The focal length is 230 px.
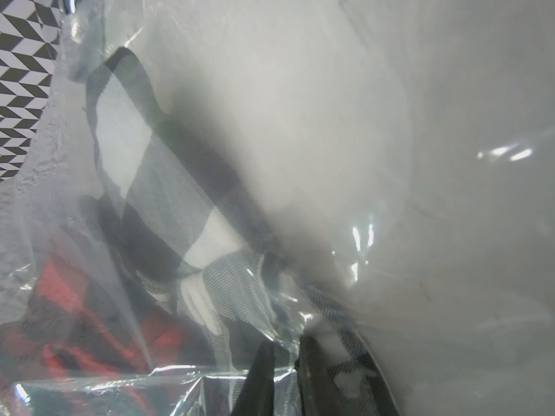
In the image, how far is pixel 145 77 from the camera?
114 mm

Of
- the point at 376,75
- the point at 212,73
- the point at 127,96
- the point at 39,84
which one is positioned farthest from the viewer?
the point at 39,84

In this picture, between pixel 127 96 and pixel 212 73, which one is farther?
pixel 127 96

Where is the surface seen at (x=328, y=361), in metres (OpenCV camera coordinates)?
(0.019, 0.054, 0.088)

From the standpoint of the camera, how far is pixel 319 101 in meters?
0.068

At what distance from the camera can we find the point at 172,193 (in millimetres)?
106

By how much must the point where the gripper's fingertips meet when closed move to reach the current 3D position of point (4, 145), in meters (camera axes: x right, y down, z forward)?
(-0.510, -0.162, 0.309)

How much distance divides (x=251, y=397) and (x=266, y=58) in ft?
0.303

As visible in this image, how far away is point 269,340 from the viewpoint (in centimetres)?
10.0

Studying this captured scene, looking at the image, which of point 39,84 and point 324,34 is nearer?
point 324,34

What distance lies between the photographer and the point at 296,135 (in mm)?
76

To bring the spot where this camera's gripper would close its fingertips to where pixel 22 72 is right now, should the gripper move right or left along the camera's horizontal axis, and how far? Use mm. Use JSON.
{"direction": "left", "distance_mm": 369}

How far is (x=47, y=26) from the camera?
280 mm

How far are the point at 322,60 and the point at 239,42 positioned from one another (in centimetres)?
3.3

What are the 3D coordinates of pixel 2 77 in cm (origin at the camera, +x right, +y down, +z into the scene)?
(-39.6, -17.5, 31.1)

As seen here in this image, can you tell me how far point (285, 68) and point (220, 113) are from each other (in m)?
0.034

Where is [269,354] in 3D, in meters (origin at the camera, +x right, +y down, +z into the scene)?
(-0.003, 0.048, 0.081)

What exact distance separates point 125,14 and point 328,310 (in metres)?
0.173

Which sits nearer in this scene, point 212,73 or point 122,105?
point 212,73

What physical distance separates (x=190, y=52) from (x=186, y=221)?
0.069m

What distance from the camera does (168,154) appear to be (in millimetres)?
104

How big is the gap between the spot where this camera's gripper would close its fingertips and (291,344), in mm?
7

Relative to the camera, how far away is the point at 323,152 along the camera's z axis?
7.3cm

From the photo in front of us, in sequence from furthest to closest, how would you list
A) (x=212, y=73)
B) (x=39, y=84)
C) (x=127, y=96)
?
(x=39, y=84)
(x=127, y=96)
(x=212, y=73)

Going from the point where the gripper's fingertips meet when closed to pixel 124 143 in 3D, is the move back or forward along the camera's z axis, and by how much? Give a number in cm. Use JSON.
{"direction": "forward", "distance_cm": 2.4}

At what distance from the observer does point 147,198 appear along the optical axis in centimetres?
11.5
